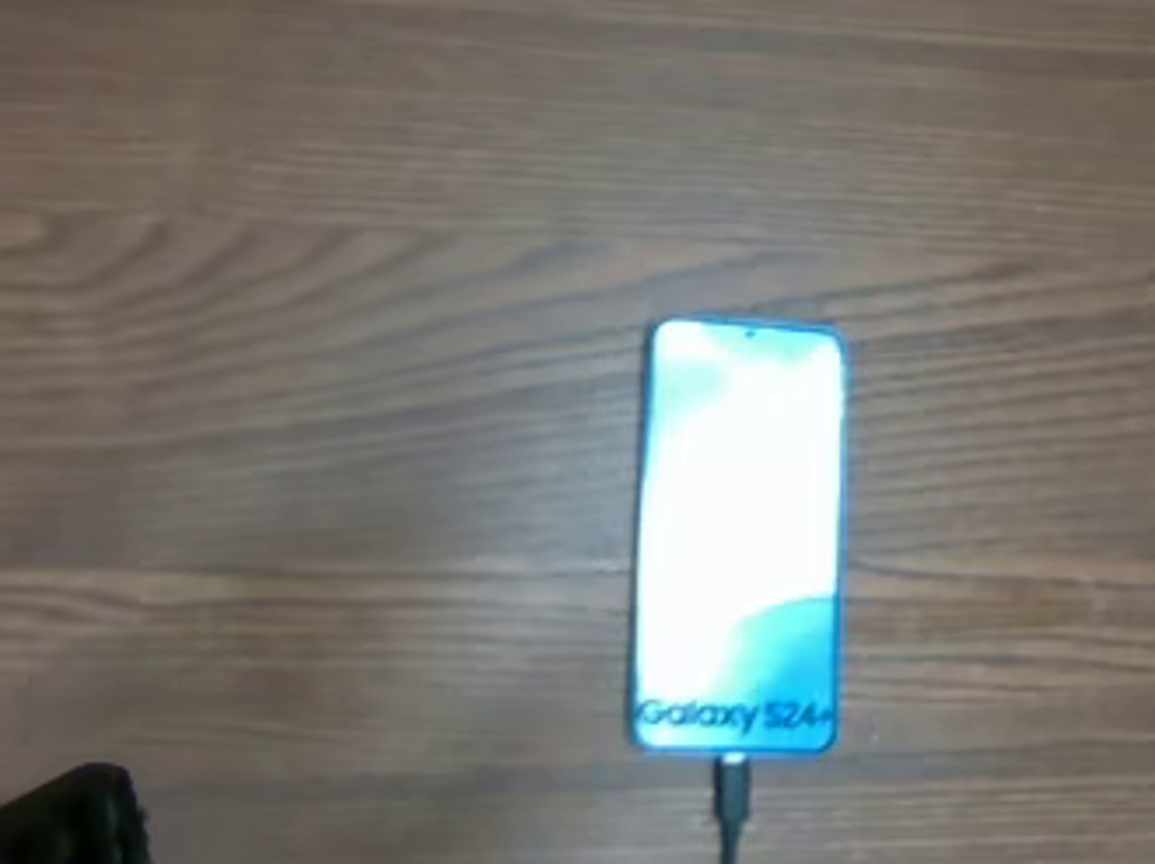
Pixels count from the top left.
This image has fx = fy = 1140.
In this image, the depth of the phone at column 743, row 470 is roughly 42.0 centimeters.
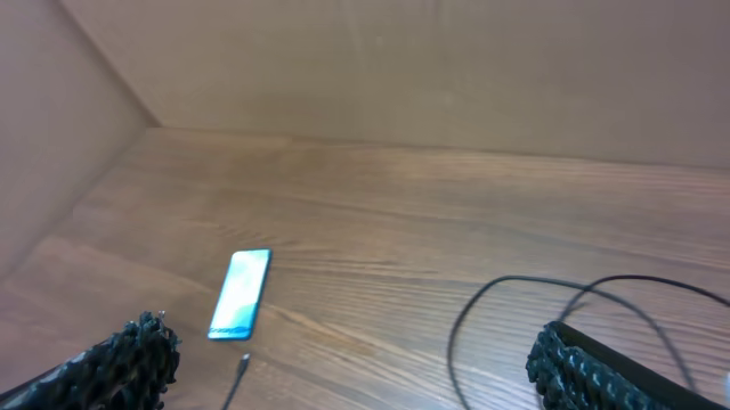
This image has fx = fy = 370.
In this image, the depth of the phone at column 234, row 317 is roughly 59.1 centimeters.
